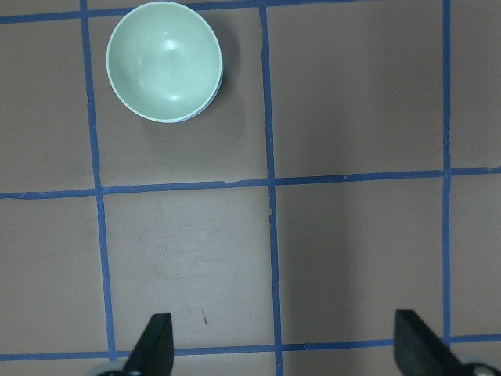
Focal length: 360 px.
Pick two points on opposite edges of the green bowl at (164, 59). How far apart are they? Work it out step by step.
Real size ≈ 13.8 cm
Edge pixels: (106, 62), (221, 62)
Size in the image = 221 − 106 = 115 px
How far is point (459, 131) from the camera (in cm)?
49.4
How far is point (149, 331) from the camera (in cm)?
13.0
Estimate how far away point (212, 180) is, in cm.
50.6
